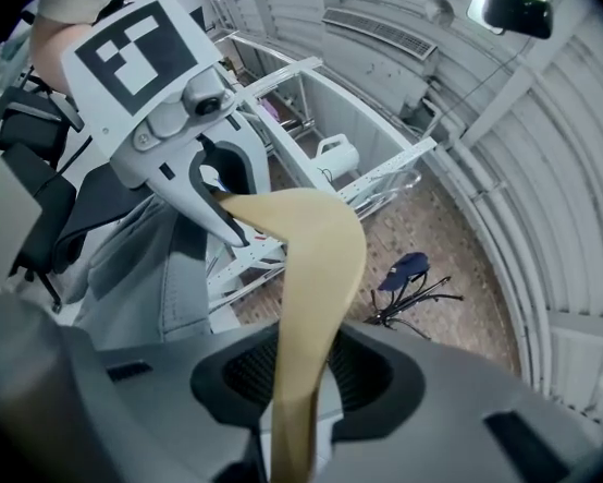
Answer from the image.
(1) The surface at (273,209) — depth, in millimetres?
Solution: 120 millimetres.
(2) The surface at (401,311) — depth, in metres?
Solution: 0.639 metres.
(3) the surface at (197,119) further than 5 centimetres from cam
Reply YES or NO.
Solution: YES.
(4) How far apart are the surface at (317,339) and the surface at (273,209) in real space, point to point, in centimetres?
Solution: 9.0 centimetres.
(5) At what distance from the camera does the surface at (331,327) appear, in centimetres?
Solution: 8.0 centimetres.
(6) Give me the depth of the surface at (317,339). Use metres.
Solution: 0.079 metres.
